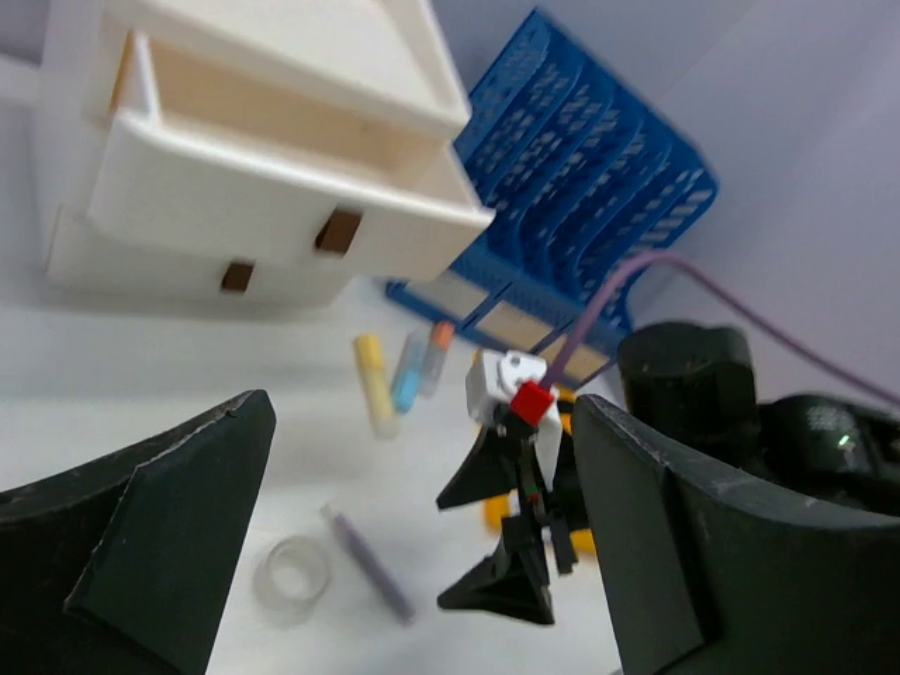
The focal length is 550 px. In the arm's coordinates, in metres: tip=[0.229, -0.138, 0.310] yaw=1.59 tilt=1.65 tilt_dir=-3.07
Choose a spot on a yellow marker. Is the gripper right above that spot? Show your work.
Yellow marker: pixel (373, 383)
Spot straight below the gripper: (142, 659)
Offset right in the picture ~ 0.122 m
Offset up in the picture ~ 0.266 m
Picture right, in the arm's axes = (cos(yaw), sin(yaw)) = (cos(1.59), sin(1.59)) = (-0.019, 1.000)
Picture up, in the arm's axes = (-sin(yaw), cos(yaw)) = (-1.000, -0.019)
Move = offset right * picture right + offset up * picture up = 0.122 * (-0.019, 1.000) + 0.266 * (-1.000, -0.019) = (-0.268, 0.117) m
Goal = tip + move = (0.229, -0.138) + (-0.268, 0.117) = (-0.039, -0.021) m
Length of the move = sqrt((-0.268)**2 + 0.117**2) = 0.292 m
Lined up (within 0.02 m)? 0.292 >= 0.02, so no
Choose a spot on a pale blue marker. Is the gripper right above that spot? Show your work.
Pale blue marker: pixel (411, 373)
Spot straight below the gripper: (142, 659)
Offset right in the picture ~ 0.160 m
Offset up in the picture ~ 0.289 m
Picture right, in the arm's axes = (cos(yaw), sin(yaw)) = (cos(1.59), sin(1.59)) = (-0.019, 1.000)
Picture up, in the arm's axes = (-sin(yaw), cos(yaw)) = (-1.000, -0.019)
Move = offset right * picture right + offset up * picture up = 0.160 * (-0.019, 1.000) + 0.289 * (-1.000, -0.019) = (-0.292, 0.155) m
Goal = tip + move = (0.229, -0.138) + (-0.292, 0.155) = (-0.063, 0.017) m
Length of the move = sqrt((-0.292)**2 + 0.155**2) = 0.331 m
Lined up (within 0.02 m)? 0.331 >= 0.02, so no
